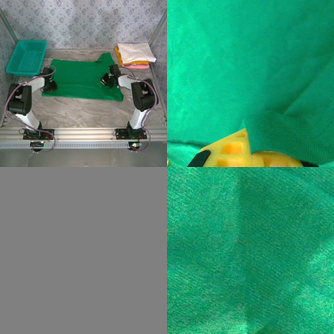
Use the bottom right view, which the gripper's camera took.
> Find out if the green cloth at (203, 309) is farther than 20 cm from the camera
No
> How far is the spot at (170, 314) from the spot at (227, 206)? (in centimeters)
That's roughly 3.1 cm.
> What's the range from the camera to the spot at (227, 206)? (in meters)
It's roughly 0.081 m from the lens.
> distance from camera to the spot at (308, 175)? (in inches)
It's about 3.3 in away.
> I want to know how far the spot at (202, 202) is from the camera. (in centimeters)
The spot at (202, 202) sits about 7.8 cm away.
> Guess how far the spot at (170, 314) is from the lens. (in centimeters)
It's 8.4 cm away.
